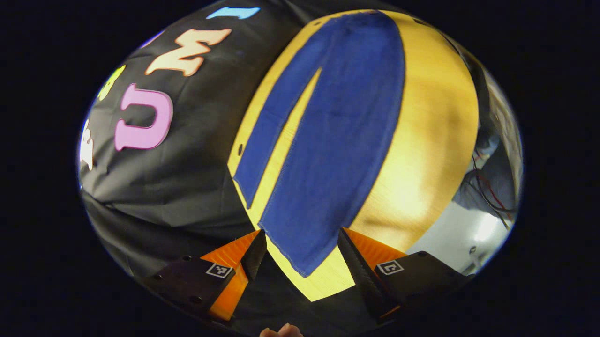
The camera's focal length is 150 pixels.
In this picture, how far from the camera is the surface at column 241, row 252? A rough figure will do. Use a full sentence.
The camera sees the surface at column 241, row 252 at a depth of 95 millimetres.
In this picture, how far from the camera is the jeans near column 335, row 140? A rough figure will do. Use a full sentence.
The camera sees the jeans near column 335, row 140 at a depth of 233 millimetres.
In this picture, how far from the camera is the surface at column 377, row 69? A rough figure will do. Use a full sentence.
The camera sees the surface at column 377, row 69 at a depth of 175 millimetres.
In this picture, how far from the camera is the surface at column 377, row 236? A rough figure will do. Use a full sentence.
The camera sees the surface at column 377, row 236 at a depth of 155 millimetres.
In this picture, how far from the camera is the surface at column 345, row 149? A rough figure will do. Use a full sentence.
The camera sees the surface at column 345, row 149 at a depth of 215 millimetres.
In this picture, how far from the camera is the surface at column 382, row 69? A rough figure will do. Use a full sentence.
The camera sees the surface at column 382, row 69 at a depth of 168 millimetres.
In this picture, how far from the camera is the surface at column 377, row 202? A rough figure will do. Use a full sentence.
Seen from the camera, the surface at column 377, row 202 lies at a depth of 167 millimetres.
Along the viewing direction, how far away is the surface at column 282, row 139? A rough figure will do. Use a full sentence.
Along the camera's viewing axis, the surface at column 282, row 139 is 367 millimetres out.
